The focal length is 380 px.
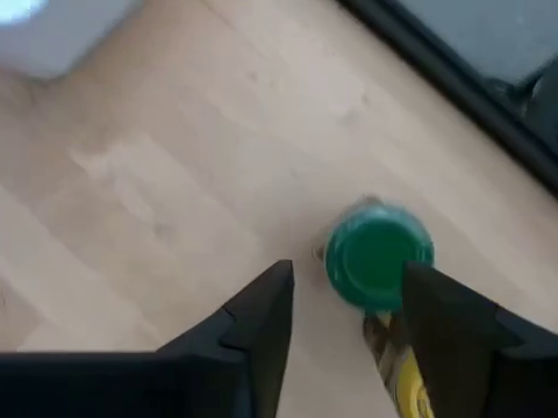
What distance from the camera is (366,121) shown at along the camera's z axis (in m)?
0.256

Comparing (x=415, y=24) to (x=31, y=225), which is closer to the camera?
(x=415, y=24)

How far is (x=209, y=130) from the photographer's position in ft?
0.873

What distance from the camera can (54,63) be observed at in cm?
25.8

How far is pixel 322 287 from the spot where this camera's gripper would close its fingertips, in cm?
15.2

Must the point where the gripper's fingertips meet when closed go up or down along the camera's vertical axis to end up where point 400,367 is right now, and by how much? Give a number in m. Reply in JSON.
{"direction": "down", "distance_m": 0.049}

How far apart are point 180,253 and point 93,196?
7.3 cm

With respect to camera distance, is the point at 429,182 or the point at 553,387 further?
the point at 429,182

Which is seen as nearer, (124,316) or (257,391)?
(257,391)

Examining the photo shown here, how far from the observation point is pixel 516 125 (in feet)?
0.770

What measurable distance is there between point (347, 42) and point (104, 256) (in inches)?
8.83

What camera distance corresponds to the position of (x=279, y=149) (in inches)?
10.29

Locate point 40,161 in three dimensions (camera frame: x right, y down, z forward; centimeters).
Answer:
(-16.6, -3.3, 27.6)

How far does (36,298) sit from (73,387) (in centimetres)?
28.2

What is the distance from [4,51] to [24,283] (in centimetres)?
15.0

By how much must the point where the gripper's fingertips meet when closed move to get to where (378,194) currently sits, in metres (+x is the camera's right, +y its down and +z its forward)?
(0.049, -0.029, 0.147)

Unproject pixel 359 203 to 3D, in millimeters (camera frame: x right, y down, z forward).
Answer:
(56, -4, 255)

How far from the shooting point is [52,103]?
276 millimetres

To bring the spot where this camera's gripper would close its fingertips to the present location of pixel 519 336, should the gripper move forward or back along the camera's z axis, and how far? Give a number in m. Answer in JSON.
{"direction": "back", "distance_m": 0.046}

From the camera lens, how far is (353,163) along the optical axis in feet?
0.841

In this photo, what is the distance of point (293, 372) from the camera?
25.6cm

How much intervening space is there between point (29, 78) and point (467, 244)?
326 millimetres

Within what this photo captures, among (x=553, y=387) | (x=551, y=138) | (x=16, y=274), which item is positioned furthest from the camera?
(x=16, y=274)

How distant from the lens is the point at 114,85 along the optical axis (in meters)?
0.273

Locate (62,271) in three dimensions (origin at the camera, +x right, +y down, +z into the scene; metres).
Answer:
(-0.149, 0.043, 0.272)

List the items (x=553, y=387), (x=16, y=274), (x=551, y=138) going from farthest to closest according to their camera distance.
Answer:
(x=16, y=274), (x=551, y=138), (x=553, y=387)

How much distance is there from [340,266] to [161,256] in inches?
6.22
